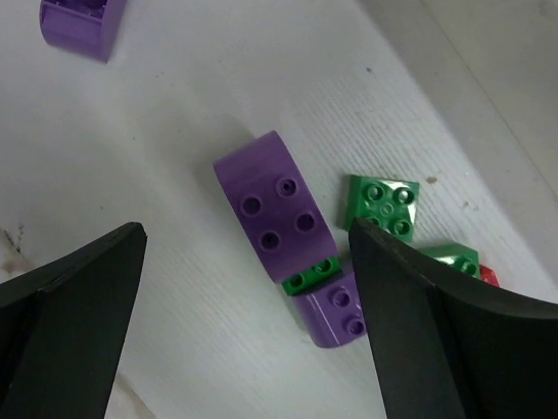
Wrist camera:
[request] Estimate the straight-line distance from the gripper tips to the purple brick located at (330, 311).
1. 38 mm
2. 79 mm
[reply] 2
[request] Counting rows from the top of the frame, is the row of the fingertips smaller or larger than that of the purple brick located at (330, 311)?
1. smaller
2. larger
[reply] 1
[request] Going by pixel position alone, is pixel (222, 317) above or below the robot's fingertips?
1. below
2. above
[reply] 1
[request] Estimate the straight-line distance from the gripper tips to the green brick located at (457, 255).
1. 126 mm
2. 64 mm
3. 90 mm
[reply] 1
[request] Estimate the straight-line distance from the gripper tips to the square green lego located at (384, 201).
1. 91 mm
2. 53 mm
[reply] 1
